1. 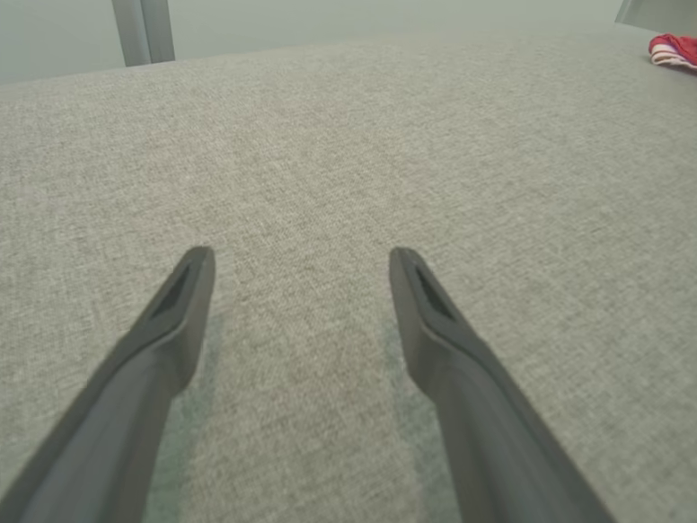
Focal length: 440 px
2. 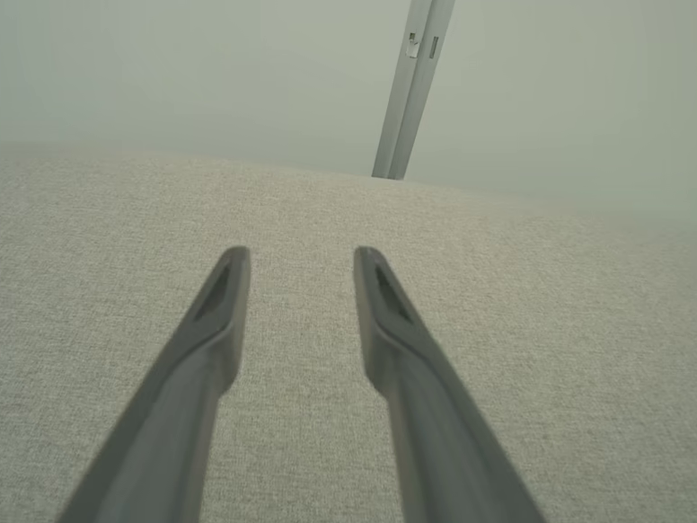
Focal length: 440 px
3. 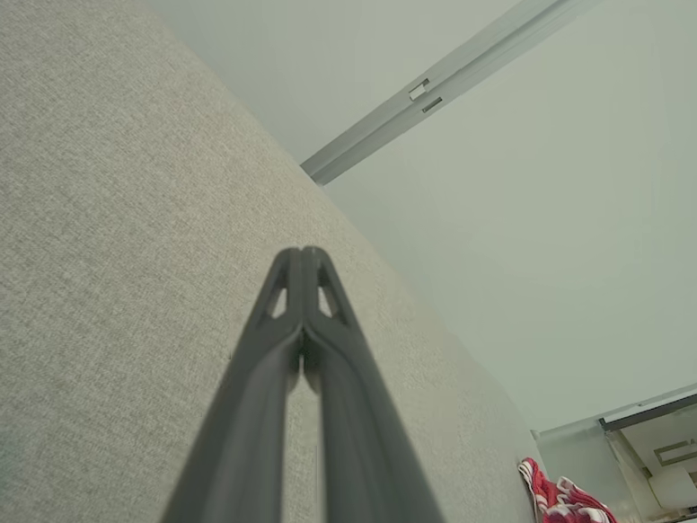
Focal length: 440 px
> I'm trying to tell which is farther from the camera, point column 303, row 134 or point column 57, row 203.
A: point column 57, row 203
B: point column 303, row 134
B: point column 303, row 134
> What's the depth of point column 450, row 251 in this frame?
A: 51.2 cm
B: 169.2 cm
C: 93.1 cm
C: 93.1 cm
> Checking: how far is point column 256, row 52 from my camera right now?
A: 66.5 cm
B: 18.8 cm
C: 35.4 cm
A: 66.5 cm
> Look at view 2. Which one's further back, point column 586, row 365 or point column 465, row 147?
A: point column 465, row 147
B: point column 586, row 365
A: point column 465, row 147
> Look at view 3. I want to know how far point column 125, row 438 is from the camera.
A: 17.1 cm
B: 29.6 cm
A: 17.1 cm
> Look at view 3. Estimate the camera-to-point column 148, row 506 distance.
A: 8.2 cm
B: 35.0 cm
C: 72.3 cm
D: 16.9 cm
D: 16.9 cm
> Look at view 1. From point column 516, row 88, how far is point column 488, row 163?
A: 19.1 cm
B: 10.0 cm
B: 10.0 cm
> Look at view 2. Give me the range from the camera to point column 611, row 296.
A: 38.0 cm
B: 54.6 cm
A: 38.0 cm
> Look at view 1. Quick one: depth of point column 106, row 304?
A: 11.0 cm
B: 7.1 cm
A: 11.0 cm
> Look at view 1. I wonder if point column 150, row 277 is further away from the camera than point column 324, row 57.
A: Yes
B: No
B: No
